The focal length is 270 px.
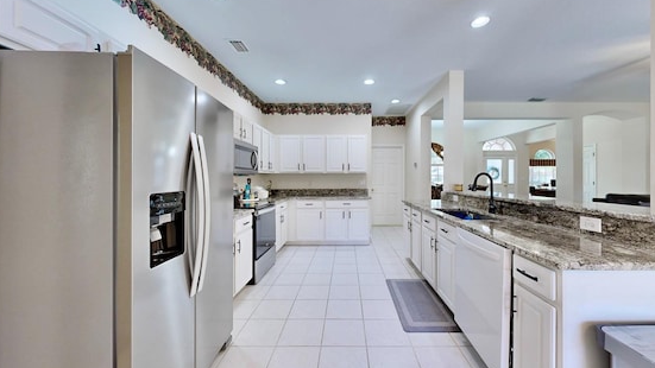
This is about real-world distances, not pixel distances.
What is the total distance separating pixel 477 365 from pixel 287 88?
4307 millimetres

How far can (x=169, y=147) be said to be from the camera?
1361 mm

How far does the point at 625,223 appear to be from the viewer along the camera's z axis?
4.46 feet

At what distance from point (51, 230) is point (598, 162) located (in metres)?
9.23

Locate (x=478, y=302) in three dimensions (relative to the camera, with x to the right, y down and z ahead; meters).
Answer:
(1.01, 0.78, 1.74)

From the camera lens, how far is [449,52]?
306 centimetres

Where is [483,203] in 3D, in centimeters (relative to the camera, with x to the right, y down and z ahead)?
(168, 21, 278)

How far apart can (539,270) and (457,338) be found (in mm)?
1226

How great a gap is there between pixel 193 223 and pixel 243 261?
1.59 meters

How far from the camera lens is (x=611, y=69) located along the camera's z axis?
11.3 feet

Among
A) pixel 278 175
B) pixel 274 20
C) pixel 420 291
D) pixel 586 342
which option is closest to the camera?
pixel 586 342

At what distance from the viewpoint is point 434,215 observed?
2655mm

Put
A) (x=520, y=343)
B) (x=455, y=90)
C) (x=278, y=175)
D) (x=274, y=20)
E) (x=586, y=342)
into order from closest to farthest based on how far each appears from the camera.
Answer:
(x=586, y=342), (x=520, y=343), (x=274, y=20), (x=455, y=90), (x=278, y=175)

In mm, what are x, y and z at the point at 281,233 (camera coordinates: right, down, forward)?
(-746, 816, 4617)

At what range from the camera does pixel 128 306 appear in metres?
1.18

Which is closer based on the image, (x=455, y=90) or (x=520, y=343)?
(x=520, y=343)

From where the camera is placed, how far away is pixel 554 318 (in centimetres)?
112

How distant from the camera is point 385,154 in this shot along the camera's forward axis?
6696mm

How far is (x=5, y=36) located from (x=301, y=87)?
11.5 ft

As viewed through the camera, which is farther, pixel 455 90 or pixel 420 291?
pixel 455 90

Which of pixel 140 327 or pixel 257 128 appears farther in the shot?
pixel 257 128

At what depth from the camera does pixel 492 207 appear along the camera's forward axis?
253cm

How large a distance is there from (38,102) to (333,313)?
2.40 meters
